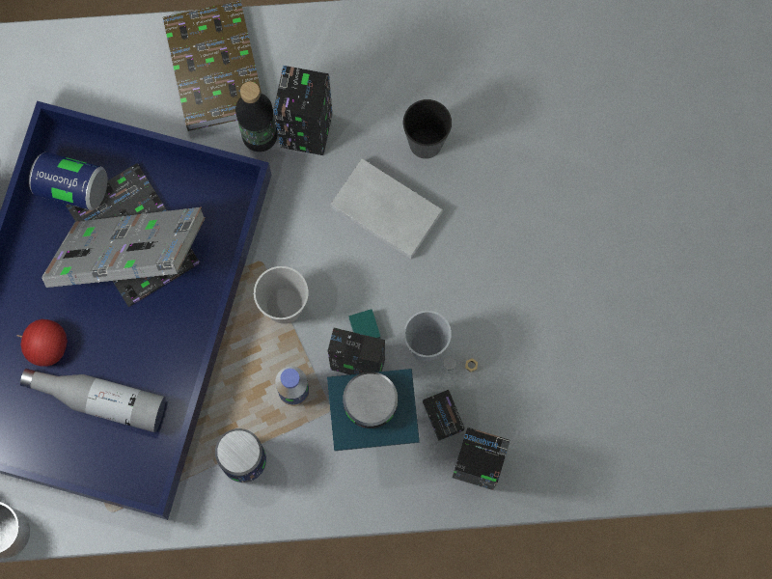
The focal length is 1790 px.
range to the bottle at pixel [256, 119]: 2.87 m
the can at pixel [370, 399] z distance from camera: 2.76 m
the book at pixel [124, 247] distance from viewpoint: 2.86 m
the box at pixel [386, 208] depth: 2.98 m
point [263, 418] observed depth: 2.92 m
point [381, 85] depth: 3.05 m
